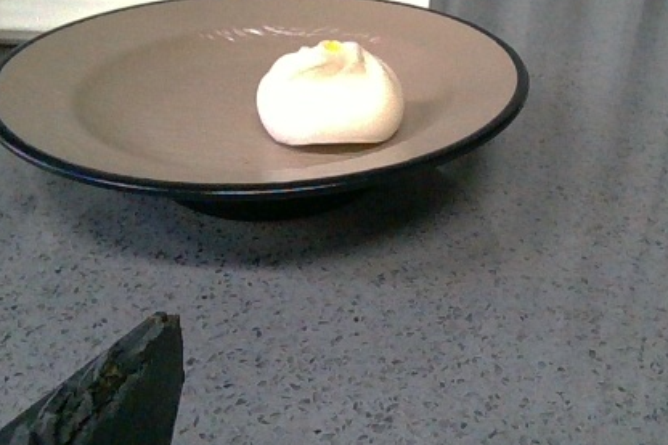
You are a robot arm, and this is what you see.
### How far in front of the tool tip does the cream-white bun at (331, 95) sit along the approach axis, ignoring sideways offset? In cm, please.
15.5

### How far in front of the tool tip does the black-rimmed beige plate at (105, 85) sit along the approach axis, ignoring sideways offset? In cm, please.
19.8

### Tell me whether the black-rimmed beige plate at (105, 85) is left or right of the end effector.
left

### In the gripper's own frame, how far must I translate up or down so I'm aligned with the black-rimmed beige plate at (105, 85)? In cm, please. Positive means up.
-3.5

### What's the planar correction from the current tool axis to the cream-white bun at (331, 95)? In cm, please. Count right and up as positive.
(-2.6, -2.2)

